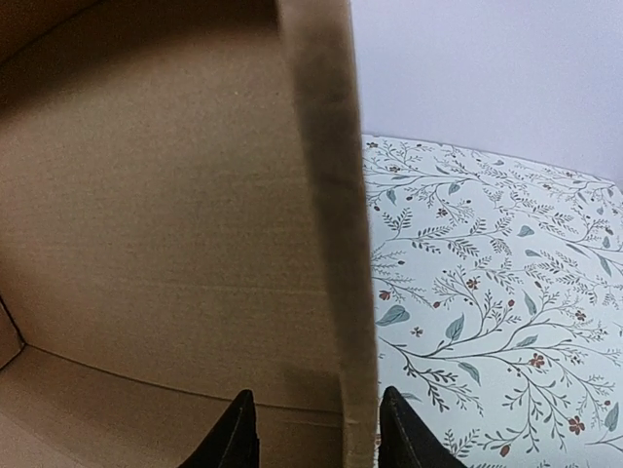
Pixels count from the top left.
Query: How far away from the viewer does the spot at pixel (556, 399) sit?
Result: 21.6 cm
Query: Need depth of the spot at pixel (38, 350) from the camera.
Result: 17.1 cm
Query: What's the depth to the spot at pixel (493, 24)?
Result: 37.1 cm
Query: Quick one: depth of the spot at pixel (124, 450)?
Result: 11.9 cm
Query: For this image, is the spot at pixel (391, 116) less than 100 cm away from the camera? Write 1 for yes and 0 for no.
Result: 1
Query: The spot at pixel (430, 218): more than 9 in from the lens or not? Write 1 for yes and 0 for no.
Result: 1
